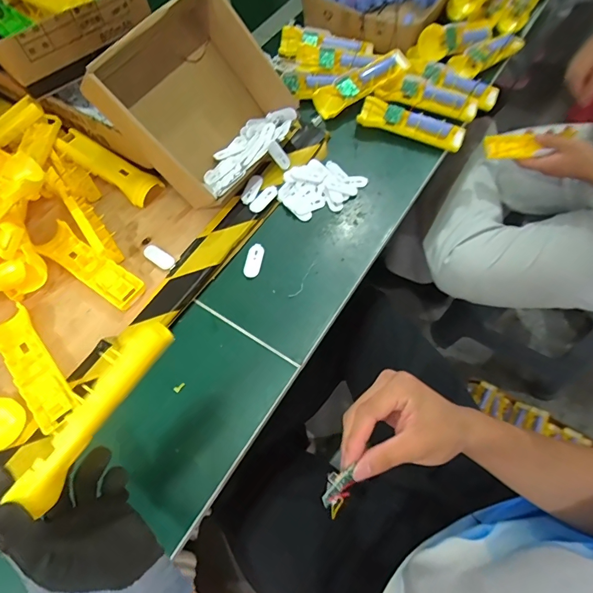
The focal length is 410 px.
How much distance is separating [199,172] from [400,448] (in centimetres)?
43.5

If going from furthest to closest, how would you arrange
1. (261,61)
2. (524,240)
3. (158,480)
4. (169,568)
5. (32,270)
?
(524,240), (261,61), (32,270), (158,480), (169,568)

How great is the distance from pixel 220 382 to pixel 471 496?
0.32m

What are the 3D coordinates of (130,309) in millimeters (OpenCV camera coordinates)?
(-202, 16, 493)

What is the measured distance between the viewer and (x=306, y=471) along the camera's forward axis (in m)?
0.60

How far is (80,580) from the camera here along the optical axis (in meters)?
0.27

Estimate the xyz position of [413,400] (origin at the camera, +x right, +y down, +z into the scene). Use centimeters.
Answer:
(9.8, 8.7, 33.9)

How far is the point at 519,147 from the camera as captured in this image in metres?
0.71

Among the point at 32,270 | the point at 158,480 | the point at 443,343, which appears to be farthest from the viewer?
the point at 443,343

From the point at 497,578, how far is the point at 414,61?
0.73m

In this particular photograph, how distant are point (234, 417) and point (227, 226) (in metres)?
0.25

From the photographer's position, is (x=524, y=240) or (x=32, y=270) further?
(x=524, y=240)

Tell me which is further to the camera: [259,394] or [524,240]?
[524,240]

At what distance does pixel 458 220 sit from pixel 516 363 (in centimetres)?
66.9

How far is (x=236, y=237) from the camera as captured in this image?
1.774 ft

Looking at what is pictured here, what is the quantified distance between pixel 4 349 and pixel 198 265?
0.24 metres

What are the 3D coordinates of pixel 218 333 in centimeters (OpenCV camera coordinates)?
(-9.5, 4.6, 49.5)

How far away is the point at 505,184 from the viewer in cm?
83.8

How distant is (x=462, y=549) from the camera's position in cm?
43.5

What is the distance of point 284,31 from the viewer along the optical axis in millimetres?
709

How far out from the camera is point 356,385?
2.125 feet

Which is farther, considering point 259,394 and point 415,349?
point 415,349

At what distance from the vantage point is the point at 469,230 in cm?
72.6
